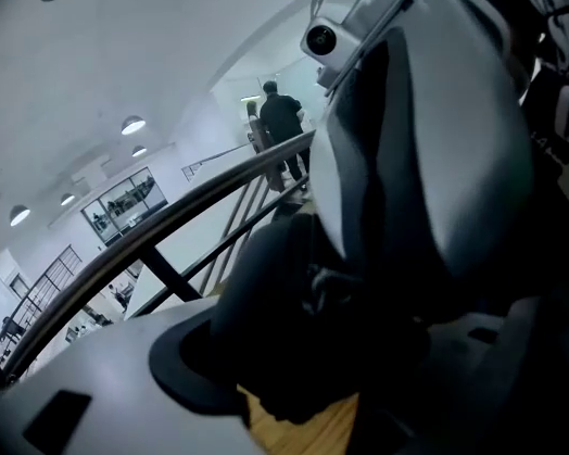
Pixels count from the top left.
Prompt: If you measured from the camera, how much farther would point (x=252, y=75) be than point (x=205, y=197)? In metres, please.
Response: Point (x=252, y=75) sits deeper in the scene than point (x=205, y=197), by 2.3 m.

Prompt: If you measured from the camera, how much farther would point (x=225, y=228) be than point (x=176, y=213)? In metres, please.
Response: Point (x=225, y=228) sits deeper in the scene than point (x=176, y=213), by 1.7 m.

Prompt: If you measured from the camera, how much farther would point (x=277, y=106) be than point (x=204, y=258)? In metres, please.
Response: Point (x=277, y=106) sits deeper in the scene than point (x=204, y=258), by 1.5 m.

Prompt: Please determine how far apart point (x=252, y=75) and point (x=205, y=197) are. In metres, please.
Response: The straight-line distance between point (x=252, y=75) and point (x=205, y=197) is 4.0 m.

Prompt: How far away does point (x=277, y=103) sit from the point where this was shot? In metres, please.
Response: The z-distance from the camera to point (x=277, y=103) is 2.1 m.

